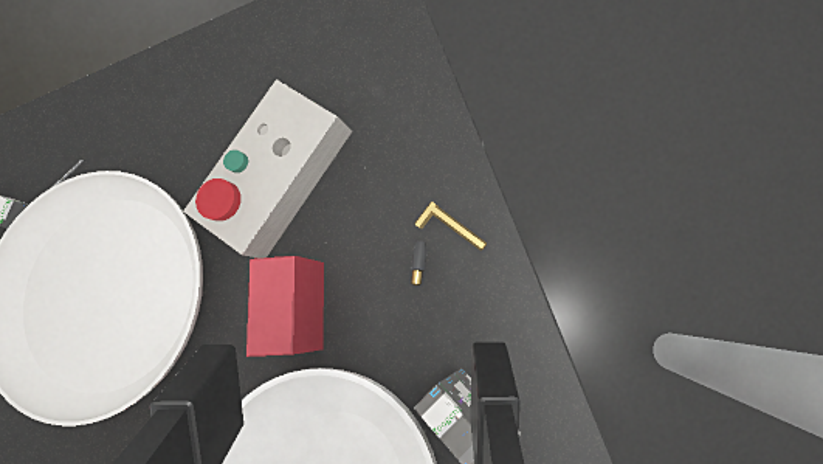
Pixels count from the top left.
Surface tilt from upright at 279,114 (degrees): 90°
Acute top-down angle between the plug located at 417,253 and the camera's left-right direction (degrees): 83°
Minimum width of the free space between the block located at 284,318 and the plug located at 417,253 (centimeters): 8.6 cm
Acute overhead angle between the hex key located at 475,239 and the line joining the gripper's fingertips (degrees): 38°
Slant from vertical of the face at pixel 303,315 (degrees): 0°
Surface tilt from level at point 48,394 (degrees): 39°
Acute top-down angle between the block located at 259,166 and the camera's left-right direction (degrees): 56°
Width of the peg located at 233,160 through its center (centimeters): 2.0 cm
